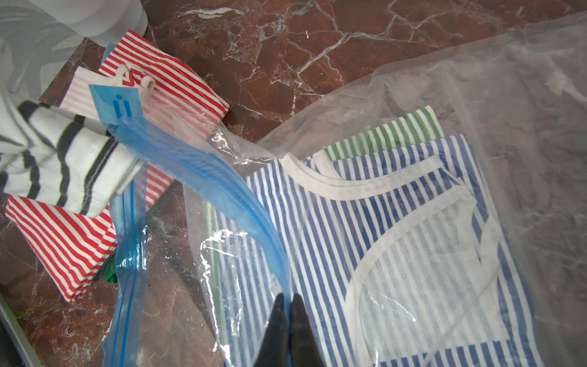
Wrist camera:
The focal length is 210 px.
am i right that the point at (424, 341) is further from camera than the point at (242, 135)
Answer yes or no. No.
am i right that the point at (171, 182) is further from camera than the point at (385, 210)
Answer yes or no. Yes.
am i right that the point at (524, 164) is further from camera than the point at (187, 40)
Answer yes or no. No.
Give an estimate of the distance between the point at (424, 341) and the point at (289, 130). Roughly 9.7 in.
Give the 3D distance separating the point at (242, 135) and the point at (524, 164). Roughly 12.1 in.
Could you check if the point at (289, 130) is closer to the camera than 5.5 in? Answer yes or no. No.
